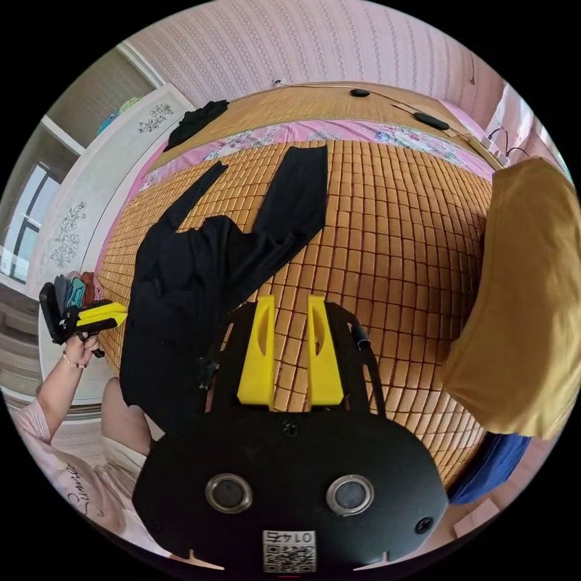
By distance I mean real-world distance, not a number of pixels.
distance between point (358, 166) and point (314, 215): 16.8 cm
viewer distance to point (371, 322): 21.9 cm
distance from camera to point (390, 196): 24.8 cm
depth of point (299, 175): 30.5 cm
